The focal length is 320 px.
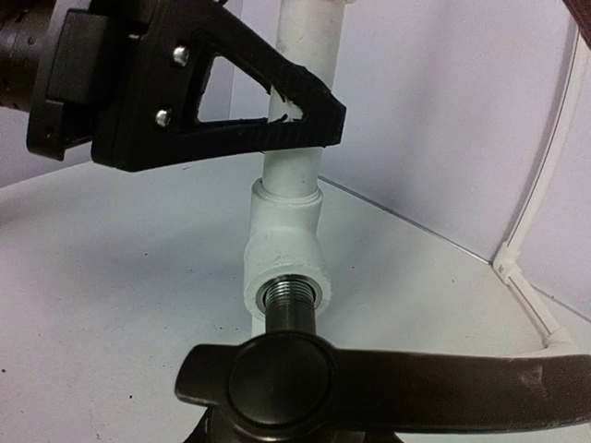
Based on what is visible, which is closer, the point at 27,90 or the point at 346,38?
the point at 27,90

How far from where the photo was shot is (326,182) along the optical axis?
23.67 inches

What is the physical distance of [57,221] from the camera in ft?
1.221

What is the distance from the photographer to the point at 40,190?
43.3 centimetres

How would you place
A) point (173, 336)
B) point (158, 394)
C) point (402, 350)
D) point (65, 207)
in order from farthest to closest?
1. point (65, 207)
2. point (402, 350)
3. point (173, 336)
4. point (158, 394)

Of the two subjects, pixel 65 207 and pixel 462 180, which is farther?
pixel 462 180

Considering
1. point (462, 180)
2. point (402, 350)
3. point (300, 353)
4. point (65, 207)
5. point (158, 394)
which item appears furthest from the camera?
point (462, 180)

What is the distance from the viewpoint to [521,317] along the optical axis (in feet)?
1.090

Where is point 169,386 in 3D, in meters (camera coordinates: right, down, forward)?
(-0.095, 0.131, 0.219)

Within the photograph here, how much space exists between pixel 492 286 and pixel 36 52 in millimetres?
508

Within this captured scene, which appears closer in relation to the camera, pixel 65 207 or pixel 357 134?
pixel 65 207

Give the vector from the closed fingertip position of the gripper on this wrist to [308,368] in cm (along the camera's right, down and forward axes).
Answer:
(0.2, -2.2, -3.4)

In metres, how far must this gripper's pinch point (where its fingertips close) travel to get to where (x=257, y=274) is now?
0.046

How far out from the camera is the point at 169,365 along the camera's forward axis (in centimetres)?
23.5

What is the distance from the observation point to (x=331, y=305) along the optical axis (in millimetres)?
327

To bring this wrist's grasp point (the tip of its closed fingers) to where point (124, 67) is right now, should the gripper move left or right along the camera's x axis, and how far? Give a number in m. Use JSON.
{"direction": "left", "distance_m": 0.053}

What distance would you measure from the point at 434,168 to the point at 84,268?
1.786 feet

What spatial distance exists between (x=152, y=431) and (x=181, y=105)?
219 mm

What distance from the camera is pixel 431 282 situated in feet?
1.250

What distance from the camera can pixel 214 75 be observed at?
0.729 m

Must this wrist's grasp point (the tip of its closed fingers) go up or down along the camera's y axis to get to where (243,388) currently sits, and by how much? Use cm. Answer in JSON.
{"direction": "up", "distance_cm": 1.7}

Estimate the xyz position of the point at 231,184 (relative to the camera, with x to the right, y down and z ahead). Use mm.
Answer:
(-99, -66, 541)

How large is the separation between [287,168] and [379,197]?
1.642ft

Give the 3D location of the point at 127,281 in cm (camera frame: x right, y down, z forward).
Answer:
(-17.3, 6.3, 30.9)

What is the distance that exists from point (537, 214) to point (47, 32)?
0.583 meters

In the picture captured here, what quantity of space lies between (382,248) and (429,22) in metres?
0.386

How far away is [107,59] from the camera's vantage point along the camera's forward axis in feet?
0.245
